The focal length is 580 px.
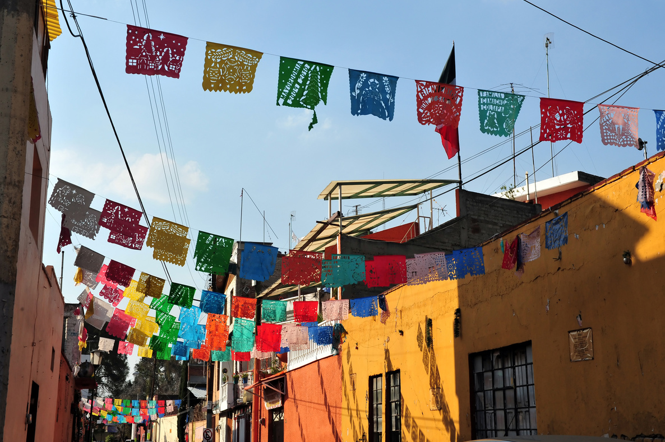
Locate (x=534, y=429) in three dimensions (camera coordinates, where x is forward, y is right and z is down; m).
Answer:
(8.68, 3.00, 3.10)

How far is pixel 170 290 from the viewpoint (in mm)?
12808

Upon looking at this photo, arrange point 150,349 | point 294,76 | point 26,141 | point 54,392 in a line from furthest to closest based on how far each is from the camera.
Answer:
point 150,349
point 54,392
point 294,76
point 26,141

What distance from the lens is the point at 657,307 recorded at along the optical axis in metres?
6.55

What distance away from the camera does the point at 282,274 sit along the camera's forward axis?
1159 centimetres

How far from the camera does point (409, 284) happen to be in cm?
1119

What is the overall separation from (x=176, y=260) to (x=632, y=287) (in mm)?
7144

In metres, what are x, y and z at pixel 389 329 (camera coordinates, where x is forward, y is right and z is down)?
(13.69, 1.34, 2.55)

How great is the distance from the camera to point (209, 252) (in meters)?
10.6

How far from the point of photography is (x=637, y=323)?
6.81 metres

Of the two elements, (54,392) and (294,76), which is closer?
(294,76)

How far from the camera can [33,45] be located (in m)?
7.56

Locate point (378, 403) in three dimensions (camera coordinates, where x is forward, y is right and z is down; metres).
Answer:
(14.01, 1.11, 4.36)

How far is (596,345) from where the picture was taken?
744 cm

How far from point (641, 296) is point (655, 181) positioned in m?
1.36

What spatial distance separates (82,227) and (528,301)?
717 centimetres

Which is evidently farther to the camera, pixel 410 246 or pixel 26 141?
pixel 410 246

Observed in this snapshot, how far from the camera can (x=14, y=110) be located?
6.50 meters

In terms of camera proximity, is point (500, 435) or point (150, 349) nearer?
point (500, 435)

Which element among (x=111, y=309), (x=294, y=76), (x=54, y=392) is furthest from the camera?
(x=111, y=309)

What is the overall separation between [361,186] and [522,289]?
29.5ft

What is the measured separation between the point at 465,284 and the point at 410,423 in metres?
3.51

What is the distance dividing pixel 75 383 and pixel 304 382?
9046mm
